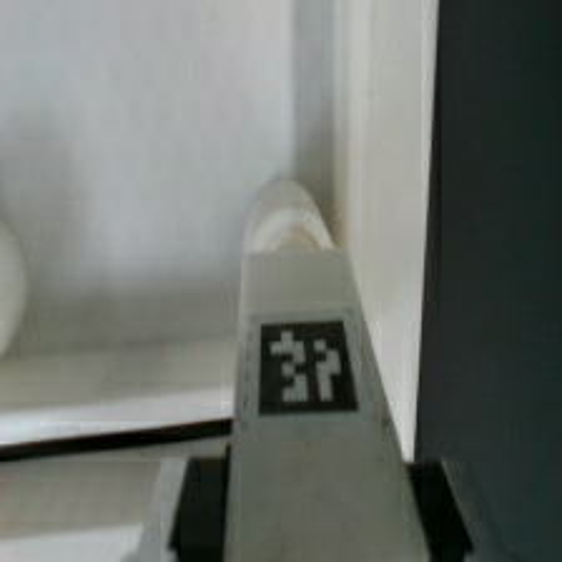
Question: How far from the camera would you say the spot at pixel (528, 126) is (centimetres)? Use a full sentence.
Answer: Measured from the camera, the spot at pixel (528, 126) is 16.7cm away.

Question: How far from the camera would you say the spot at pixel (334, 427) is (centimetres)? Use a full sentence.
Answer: Measured from the camera, the spot at pixel (334, 427) is 7.3cm away.

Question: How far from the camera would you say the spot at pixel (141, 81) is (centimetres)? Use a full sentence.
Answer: Measured from the camera, the spot at pixel (141, 81) is 14.8cm away.

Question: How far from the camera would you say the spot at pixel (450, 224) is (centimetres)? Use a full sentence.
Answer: Measured from the camera, the spot at pixel (450, 224) is 17.2cm away.

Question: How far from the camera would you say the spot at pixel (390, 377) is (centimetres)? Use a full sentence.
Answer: Measured from the camera, the spot at pixel (390, 377) is 14.8cm away.

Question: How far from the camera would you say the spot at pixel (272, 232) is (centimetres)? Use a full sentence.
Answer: Measured from the camera, the spot at pixel (272, 232) is 13.7cm away.

